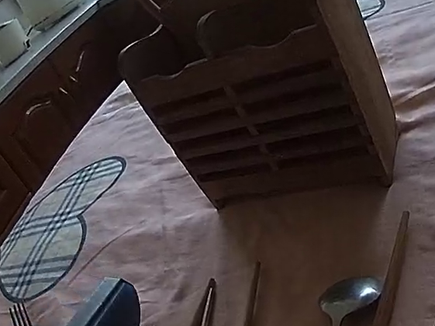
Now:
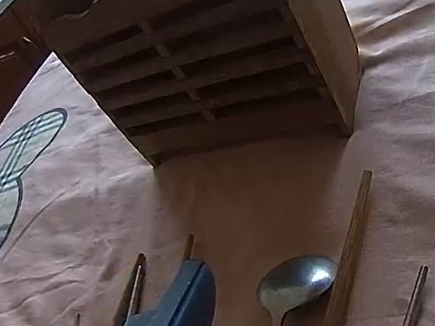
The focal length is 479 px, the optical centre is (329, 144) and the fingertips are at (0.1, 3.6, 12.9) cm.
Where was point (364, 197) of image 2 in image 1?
[403, 231]
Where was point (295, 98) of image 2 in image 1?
[347, 154]
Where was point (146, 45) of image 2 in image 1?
[226, 106]
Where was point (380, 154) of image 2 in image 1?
[415, 199]
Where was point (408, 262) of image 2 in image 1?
out of view
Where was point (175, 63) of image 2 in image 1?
[250, 122]
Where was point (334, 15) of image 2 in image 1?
[379, 88]
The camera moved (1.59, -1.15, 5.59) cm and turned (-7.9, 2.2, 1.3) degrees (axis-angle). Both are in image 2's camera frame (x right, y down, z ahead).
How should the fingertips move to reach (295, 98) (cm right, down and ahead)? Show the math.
Match in image 1: (347, 154)
Lens distortion: small
Without the rotation = (347, 154) rotated by (7.9, -2.2, -1.3) degrees = (328, 88)
Shift in x = 328 - 295 = 33 px
Pixels from centre = 328 - 329 = -1 px
Depth = (focal length · move right - pixels from centre · move ahead) / shift = (479 · 1.59 - (-1) · 5.59) / 33 = (761.61 - (-5.59)) / 33 = 767.2 / 33 = 23.2 cm
Right of the camera = (x - centre x) · depth / focal length = (295 - 329) · 23.2 / 479 = -1.6 cm
Down from the camera = (y - centre y) · depth / focal length = (98 - 144) · 23.2 / 479 = -2.2 cm
From the fingertips = (right, down, depth) - fingertips = (-1.6, -2.2, 23.2) - (0.1, 3.6, 12.9) = (-1.7, -5.8, 10.3) cm
Between the fingers? no
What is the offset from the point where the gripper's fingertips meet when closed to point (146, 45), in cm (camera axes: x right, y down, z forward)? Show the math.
Match in image 1: (226, 106)
Lens distortion: too large to triangulate
Estimated depth ≈ 21.4 cm
Right of the camera ≈ -8.8 cm
Down from the camera ≈ -4.7 cm
From the fingertips = (right, down, depth) - fingertips = (-8.8, -4.7, 21.4) - (0.1, 3.6, 12.9) = (-8.9, -8.3, 8.5) cm
Between the fingers? no
